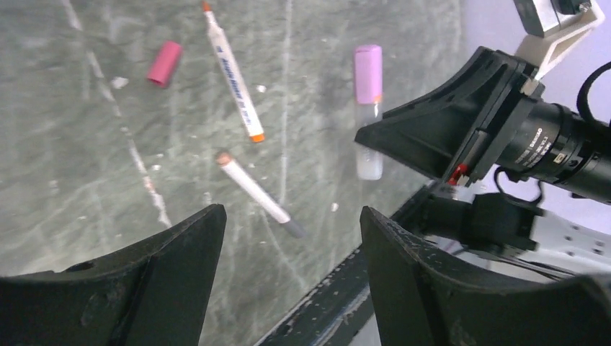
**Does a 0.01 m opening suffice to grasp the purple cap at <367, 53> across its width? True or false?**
false

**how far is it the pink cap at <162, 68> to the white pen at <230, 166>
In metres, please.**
0.086 m

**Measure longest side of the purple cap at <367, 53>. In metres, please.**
0.045 m

